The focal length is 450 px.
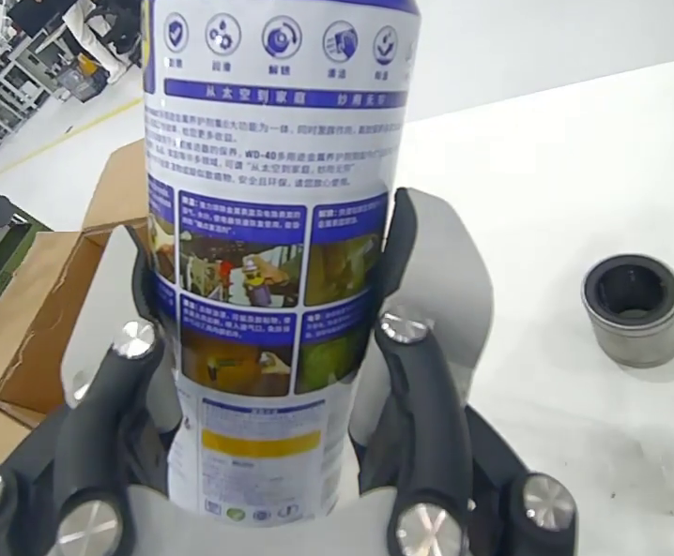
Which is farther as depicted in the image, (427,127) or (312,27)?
(427,127)

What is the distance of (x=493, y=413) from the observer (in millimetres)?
364

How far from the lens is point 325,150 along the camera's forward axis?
8.1 centimetres

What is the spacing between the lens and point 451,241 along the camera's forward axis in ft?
0.322

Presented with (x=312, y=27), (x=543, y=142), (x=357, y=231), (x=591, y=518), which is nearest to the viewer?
(x=312, y=27)

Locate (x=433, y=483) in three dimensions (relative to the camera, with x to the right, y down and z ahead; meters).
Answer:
(0.014, 0.030, 0.070)

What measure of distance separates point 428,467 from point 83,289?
1.947 ft

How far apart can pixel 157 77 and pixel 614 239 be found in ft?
1.268

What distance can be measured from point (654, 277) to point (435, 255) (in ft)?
0.834

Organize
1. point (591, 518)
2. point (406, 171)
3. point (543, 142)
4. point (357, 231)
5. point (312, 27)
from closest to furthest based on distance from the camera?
1. point (312, 27)
2. point (357, 231)
3. point (591, 518)
4. point (543, 142)
5. point (406, 171)

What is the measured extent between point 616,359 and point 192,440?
1.028ft

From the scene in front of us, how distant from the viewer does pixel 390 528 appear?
65 millimetres

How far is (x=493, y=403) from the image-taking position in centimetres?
36.8

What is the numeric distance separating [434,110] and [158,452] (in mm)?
1617

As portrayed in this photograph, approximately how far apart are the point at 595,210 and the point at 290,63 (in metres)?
0.389

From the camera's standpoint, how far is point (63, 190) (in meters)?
3.266

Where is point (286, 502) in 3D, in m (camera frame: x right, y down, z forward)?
(-0.014, 0.058, 0.121)

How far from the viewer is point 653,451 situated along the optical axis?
0.303m

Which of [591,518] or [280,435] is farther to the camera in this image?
[591,518]

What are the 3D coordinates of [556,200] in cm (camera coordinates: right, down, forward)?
(19.3, -7.0, 41.4)

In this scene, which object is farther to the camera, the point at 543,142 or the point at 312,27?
the point at 543,142

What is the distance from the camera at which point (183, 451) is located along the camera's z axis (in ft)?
0.382

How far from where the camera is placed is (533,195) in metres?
0.428
